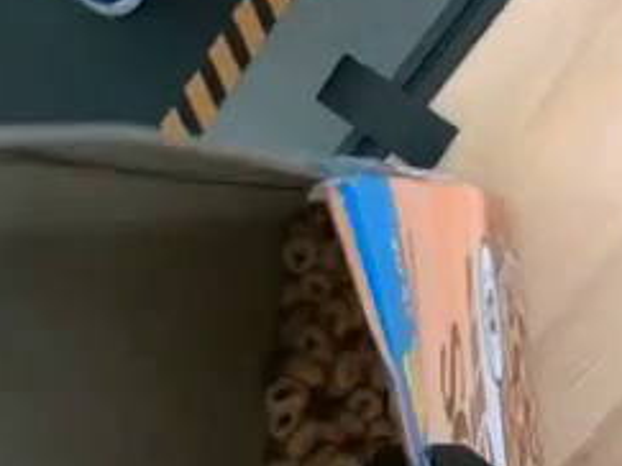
**What is the distance between the camera and the spot at (367,80)? Give it in millimeters. Format: JSON**
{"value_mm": 365}

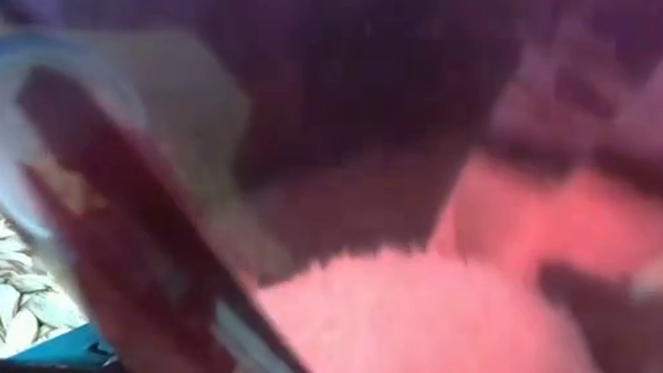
**What is the distance between the camera and the spot at (80,360)? Give it in millimeters. Format: JSON**
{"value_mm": 61}

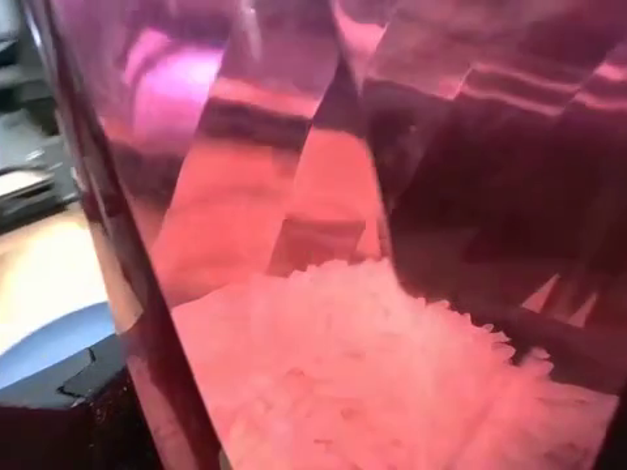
**What is the distance between the camera and the spot at (82,233)? Give it in millimeters. Format: JSON**
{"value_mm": 525}

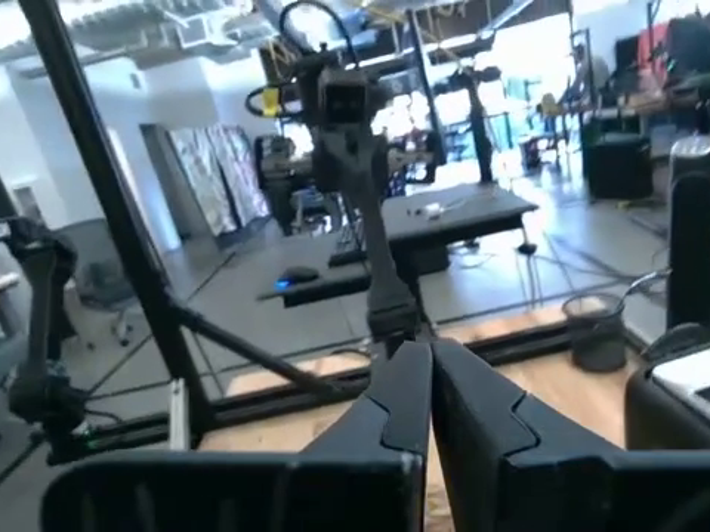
**What is the distance between the camera and the spot at (117,374)? Give it in millimeters. Format: JSON**
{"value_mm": 3513}

